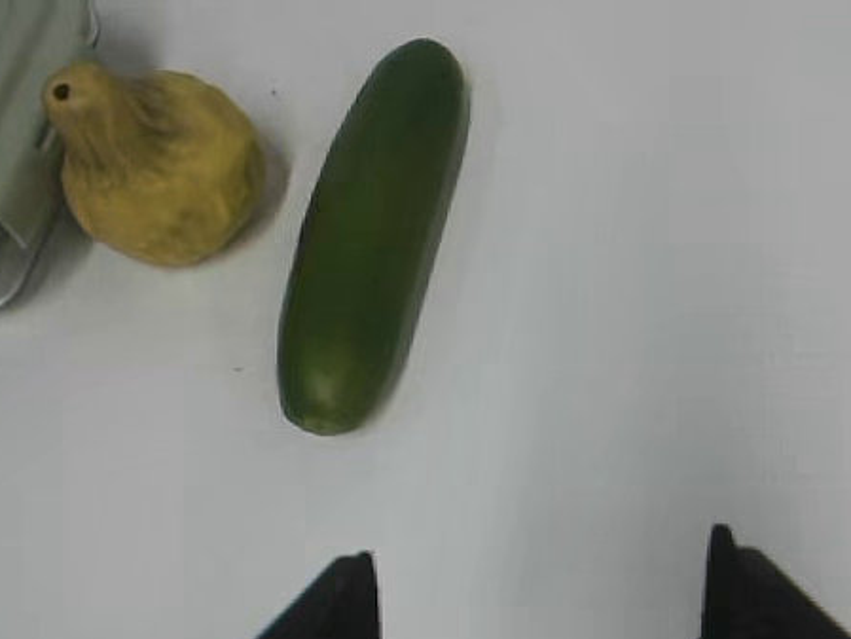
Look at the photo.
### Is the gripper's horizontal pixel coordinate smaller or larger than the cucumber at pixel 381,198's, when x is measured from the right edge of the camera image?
smaller

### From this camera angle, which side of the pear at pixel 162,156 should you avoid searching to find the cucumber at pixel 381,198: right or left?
left

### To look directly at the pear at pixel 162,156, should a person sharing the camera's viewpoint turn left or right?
left

